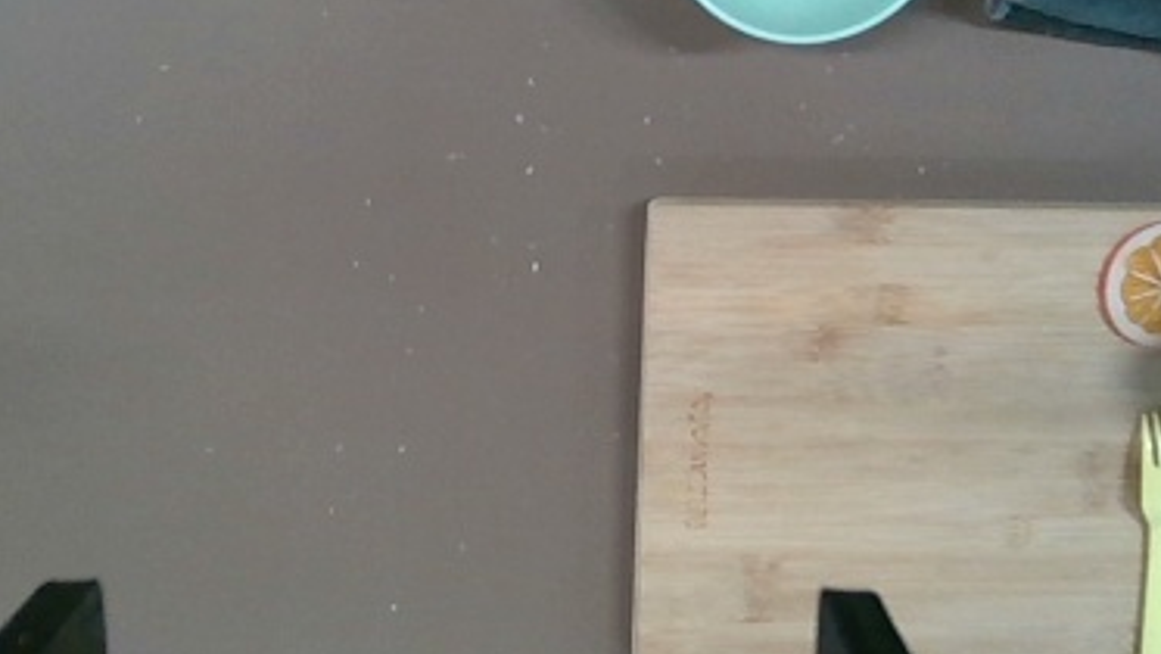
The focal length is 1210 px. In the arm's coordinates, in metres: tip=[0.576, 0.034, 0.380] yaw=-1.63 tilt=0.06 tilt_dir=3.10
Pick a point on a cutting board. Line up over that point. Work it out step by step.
Cutting board: at (894, 393)
Going straight down, the gripper lands at: (518, 161)
Offset right in the image ≈ 0.171 m
Offset up in the image ≈ -0.107 m
Image right, in the arm's axes = (cos(yaw), sin(yaw)) = (cos(-1.63), sin(-1.63)) = (-0.059, -0.998)
Image up, in the arm's axes = (-sin(yaw), cos(yaw)) = (0.998, -0.059)
Move = offset right · image right + offset up · image up = 0.171 · (-0.059, -0.998) + (-0.107) · (0.998, -0.059) = (-0.117, -0.164) m
Goal = tip + move = (0.576, 0.034) + (-0.117, -0.164) = (0.459, -0.130) m
Distance to move = √((-0.117)² + (-0.164)²) = 0.201 m
Lined up before moving (within 0.02 m)? 0.201 ≥ 0.02, so no
